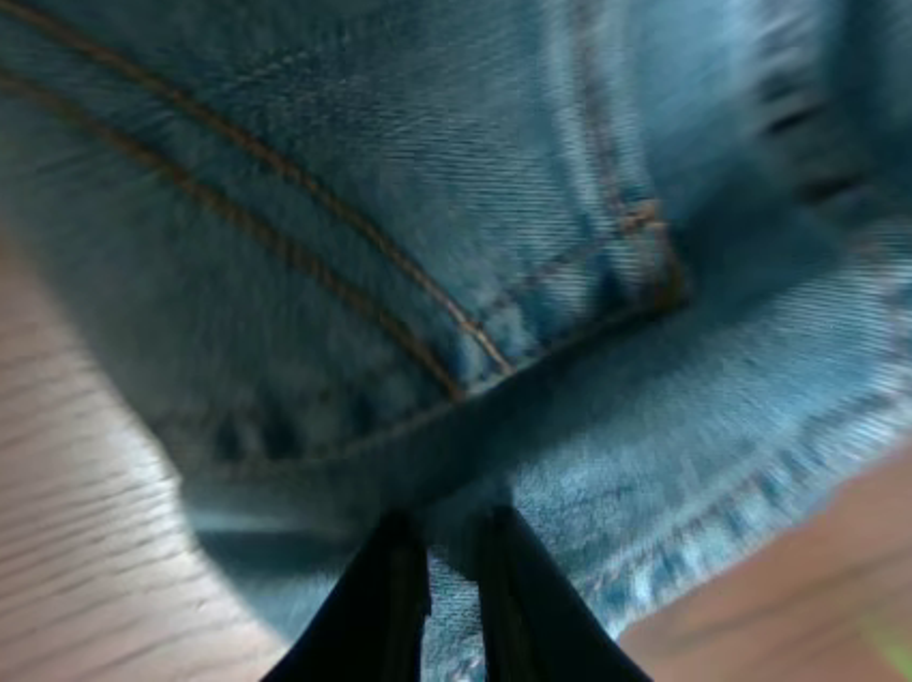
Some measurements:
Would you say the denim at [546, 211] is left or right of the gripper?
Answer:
Right.
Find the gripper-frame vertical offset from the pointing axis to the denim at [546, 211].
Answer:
Up: 1.0 inches.
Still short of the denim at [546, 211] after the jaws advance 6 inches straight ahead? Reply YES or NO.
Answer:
NO.
